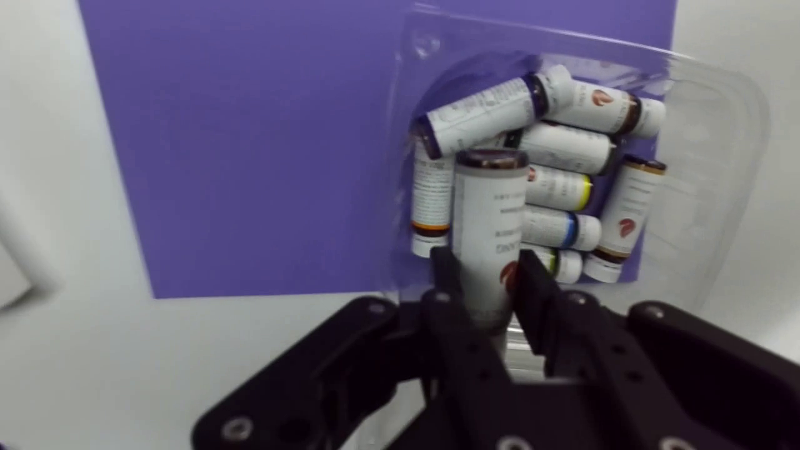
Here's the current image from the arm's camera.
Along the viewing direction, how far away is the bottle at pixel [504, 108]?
It's about 22.4 cm away.
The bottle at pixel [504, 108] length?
I'd say 7.9 cm.
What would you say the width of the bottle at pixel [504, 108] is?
Probably around 2.2 cm.
